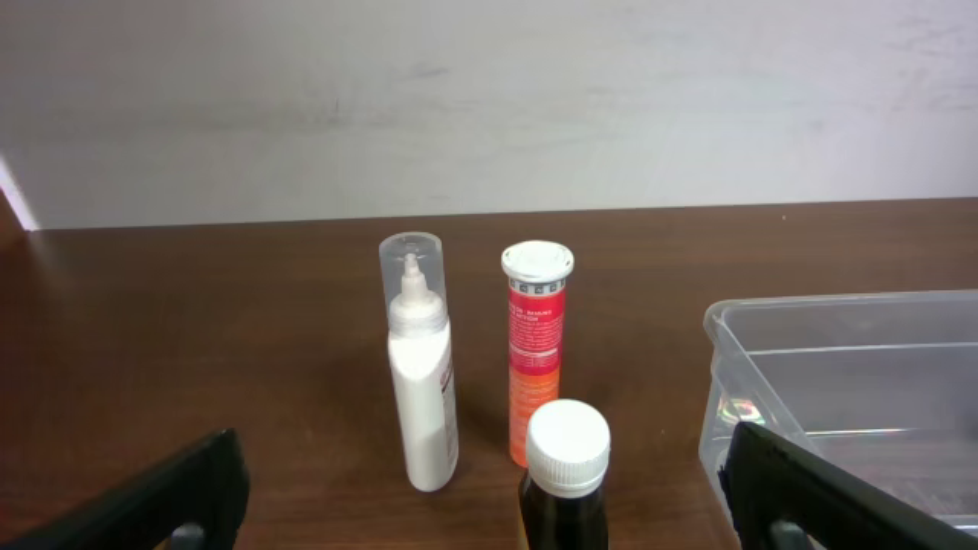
Query: When handing tools across in bottom-to-top image order, which of the orange Redoxon tube or the dark bottle at (569, 436) passes over first?
Result: The dark bottle
Query: If a robot told to pick up whichever of the dark bottle at (569, 436) or the white bottle at (419, 338) is on the left grabbed the wrong one, which did it grab?
Result: The dark bottle
Query: If the white bottle at (419, 338) and the dark bottle at (569, 436) were packed into a tray keeping their left-to-right order from the photo, which end would the white bottle at (419, 338) go in, right or left?
Result: Left
